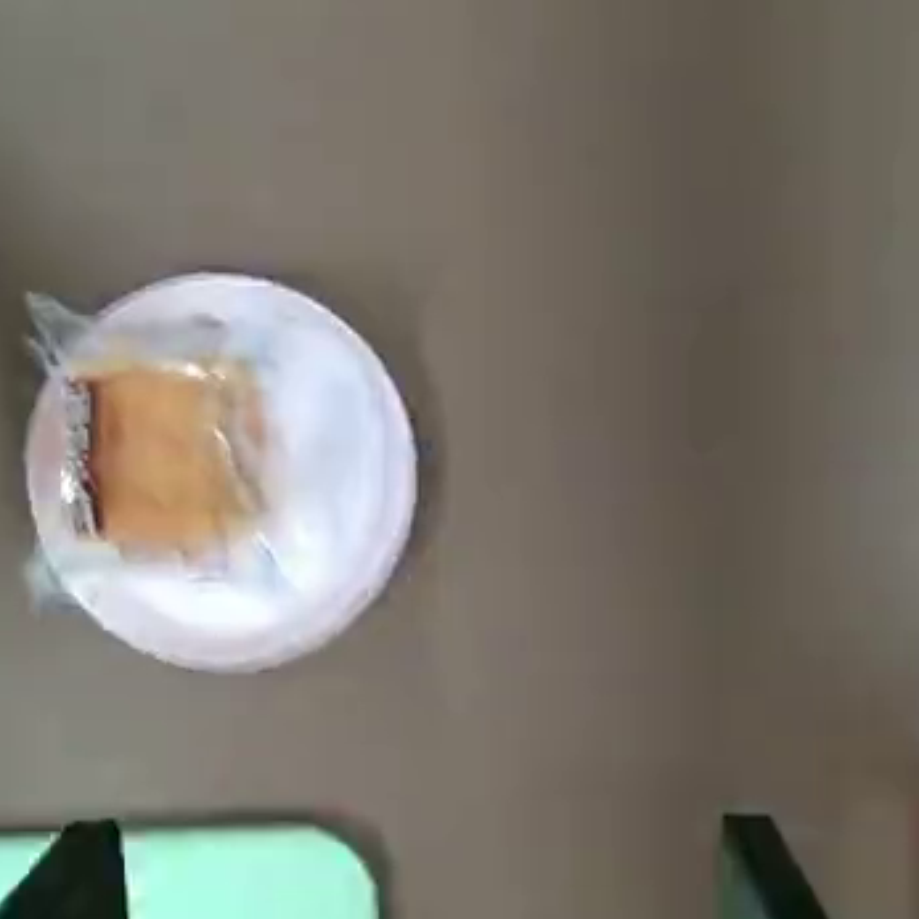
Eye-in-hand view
How much reach is still needed along the approach axis to get level with the white plate at pixel (340, 554)?
0.338 m or so.
Which direction and how far sideways to align the fingertips with the white plate at pixel (340, 554)?
Close to 0.064 m left.
